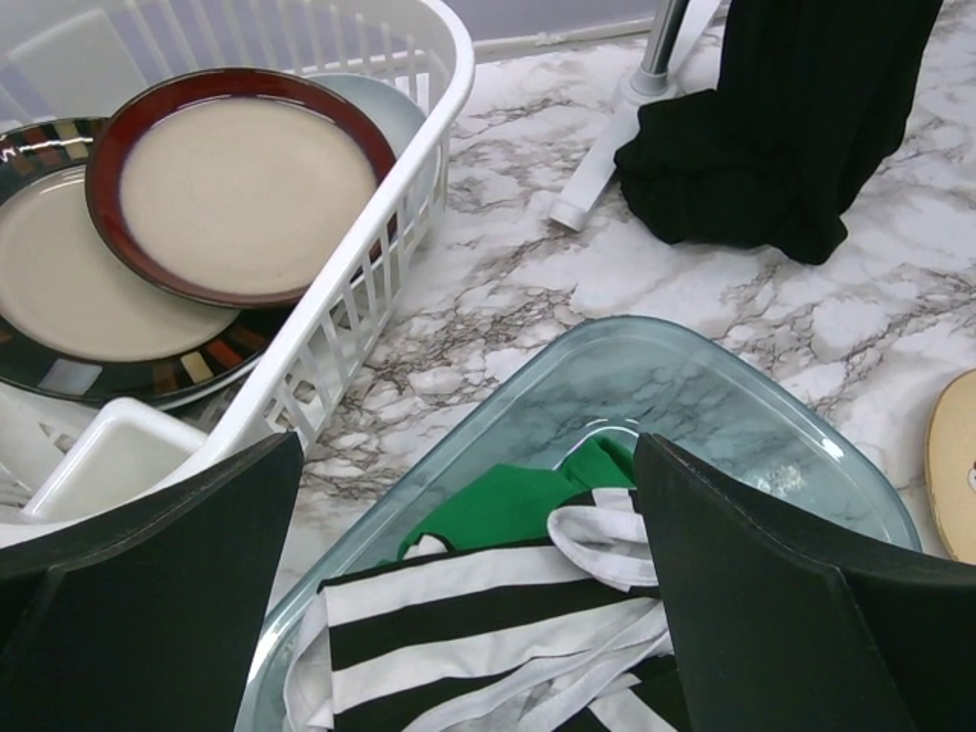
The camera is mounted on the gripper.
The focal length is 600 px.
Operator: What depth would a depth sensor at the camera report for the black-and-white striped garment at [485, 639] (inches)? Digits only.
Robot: 11.3
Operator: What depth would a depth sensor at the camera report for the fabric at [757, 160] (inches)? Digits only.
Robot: 18.3
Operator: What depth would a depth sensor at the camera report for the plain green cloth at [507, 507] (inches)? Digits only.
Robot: 13.4
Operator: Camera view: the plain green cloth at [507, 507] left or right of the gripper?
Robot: right
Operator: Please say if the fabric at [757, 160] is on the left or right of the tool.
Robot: right
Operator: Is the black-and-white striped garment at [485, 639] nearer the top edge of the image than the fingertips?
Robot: no
